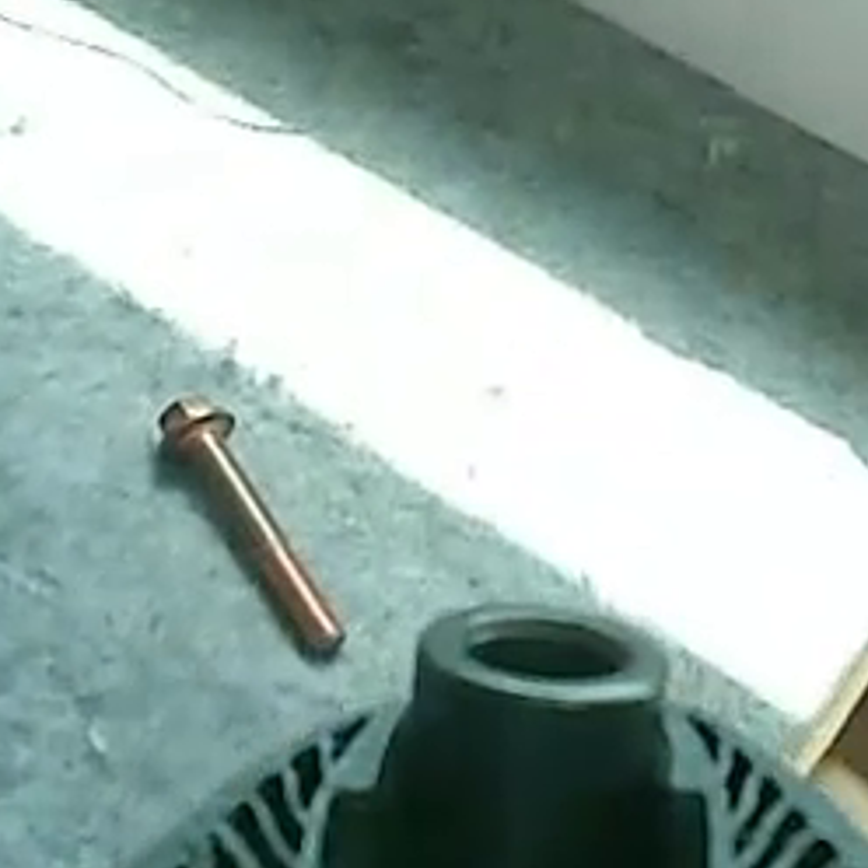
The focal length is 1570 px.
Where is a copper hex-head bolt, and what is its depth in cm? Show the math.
Position in the image: (197, 428)
Edges: (175, 399), (341, 642)
Span in pixels = sqrt((341 - 175)^2 + (642 - 399)^2) = 294 px
Real span: about 7.5 cm
Distance from the camera = focal length * real span / span in pixels = 1570 * 7.5 / 294 = 40.1 cm
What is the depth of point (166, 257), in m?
0.445
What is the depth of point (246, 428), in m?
0.418
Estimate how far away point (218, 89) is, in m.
0.490
